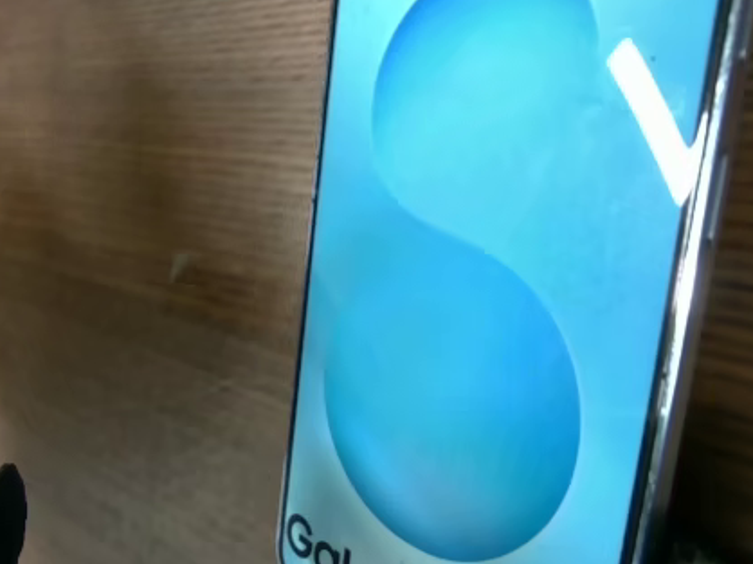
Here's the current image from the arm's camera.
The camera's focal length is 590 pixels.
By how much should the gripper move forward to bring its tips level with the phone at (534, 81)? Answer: Around 1.5 centimeters forward.
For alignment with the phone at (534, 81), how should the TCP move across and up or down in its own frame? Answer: Shift 3.2 centimeters right and 6.3 centimeters up.
